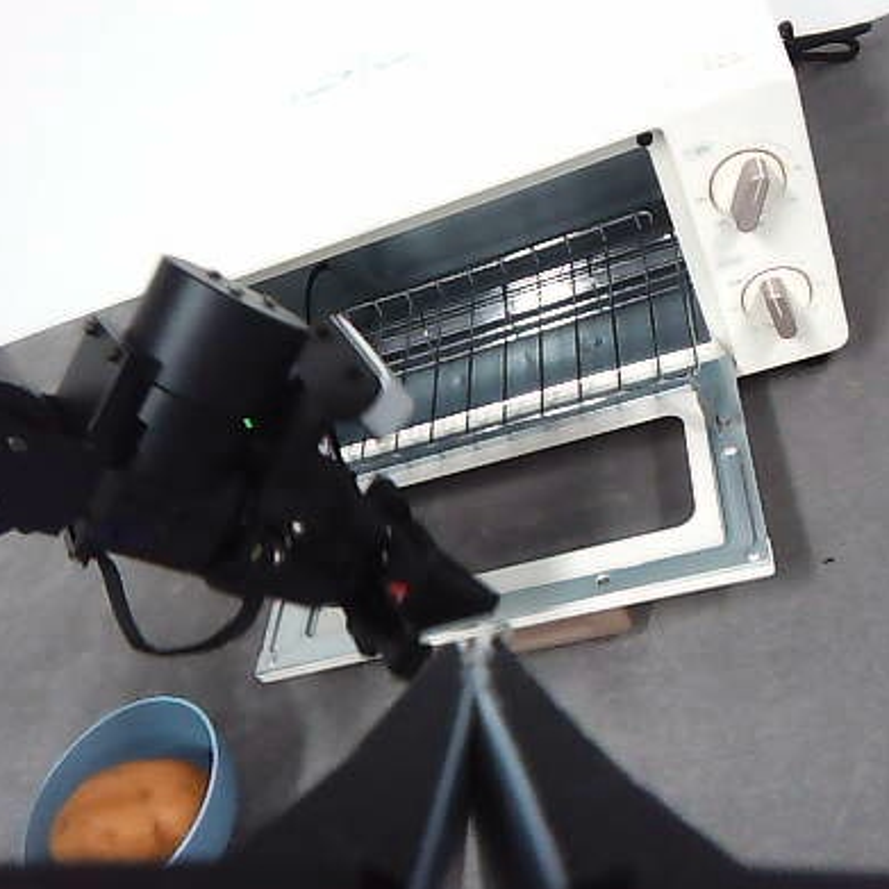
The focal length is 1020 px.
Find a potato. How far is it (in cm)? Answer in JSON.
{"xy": [133, 810], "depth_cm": 52.6}
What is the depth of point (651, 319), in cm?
64.8
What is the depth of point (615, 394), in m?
0.61
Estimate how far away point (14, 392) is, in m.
0.34
